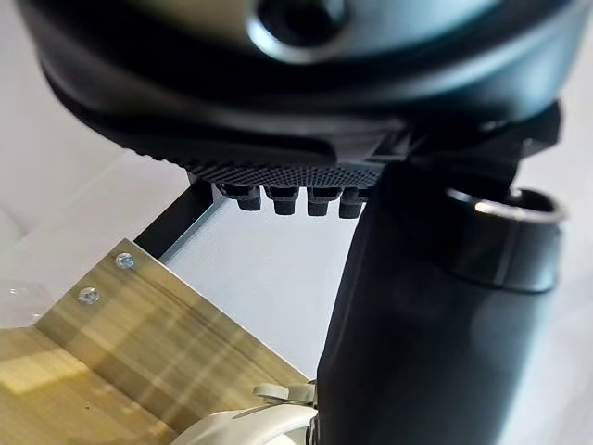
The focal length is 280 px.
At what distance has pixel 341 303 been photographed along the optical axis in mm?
66

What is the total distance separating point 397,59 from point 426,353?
0.050 meters

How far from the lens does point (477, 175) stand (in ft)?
0.161

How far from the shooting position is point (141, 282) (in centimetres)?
15.6

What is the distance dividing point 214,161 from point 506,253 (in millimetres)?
60

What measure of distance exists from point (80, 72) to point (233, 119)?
0.99 inches

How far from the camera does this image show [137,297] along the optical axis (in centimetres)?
15.5

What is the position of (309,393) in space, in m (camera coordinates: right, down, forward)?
(0.001, 0.072, 0.125)

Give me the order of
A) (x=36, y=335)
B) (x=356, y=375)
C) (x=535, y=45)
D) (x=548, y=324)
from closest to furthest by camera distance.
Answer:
1. (x=535, y=45)
2. (x=356, y=375)
3. (x=36, y=335)
4. (x=548, y=324)

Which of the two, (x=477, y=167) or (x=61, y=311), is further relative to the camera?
(x=61, y=311)

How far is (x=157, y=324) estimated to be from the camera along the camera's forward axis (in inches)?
6.08

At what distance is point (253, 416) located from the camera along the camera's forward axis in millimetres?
119

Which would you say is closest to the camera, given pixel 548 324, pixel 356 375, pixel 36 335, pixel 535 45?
pixel 535 45

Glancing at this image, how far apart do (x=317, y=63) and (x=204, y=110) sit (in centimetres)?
2.0

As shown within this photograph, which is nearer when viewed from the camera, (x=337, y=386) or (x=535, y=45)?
(x=535, y=45)

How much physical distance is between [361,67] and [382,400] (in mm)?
60

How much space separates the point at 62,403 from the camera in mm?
180

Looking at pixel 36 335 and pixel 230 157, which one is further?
pixel 36 335

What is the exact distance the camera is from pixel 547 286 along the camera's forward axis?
0.159 ft

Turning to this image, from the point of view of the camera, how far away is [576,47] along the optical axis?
7.0 centimetres

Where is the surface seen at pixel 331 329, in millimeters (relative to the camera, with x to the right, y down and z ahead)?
(6, 24, 71)

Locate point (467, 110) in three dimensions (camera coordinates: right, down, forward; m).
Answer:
(0.026, -0.020, 0.045)
